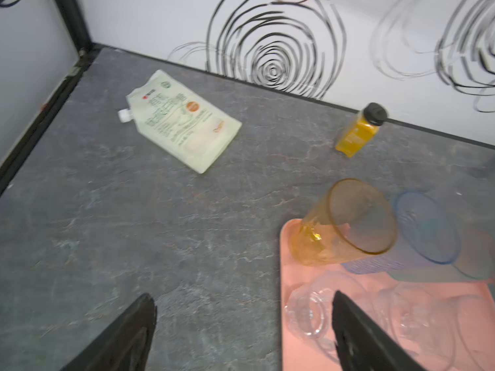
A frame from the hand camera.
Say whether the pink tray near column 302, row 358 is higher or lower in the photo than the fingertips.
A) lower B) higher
A
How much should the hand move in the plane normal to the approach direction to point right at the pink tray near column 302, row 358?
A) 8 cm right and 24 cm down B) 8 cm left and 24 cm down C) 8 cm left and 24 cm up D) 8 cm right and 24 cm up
A
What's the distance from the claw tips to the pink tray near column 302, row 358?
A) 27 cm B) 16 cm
A
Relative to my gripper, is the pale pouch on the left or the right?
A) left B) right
A
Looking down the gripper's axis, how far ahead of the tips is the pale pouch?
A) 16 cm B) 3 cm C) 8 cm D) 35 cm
D
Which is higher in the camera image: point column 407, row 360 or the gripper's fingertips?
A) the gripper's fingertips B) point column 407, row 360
A
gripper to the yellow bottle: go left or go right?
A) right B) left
A
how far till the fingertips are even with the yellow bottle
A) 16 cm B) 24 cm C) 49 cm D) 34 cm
D
